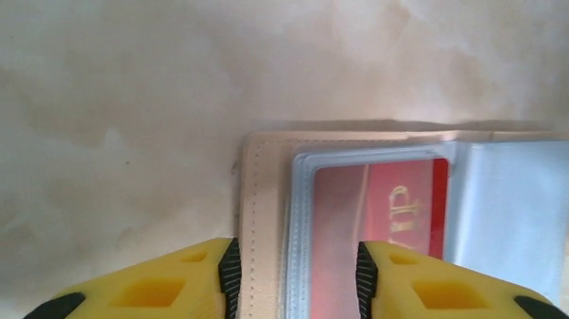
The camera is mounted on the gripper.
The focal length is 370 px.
pointing line of jaws within 1.3 centimetres of the red credit card near <391, 203>
No.

How much farther forward along the approach axis is the red credit card near <391, 203> than the fingertips, in cm? Leave out the unit.
3.1

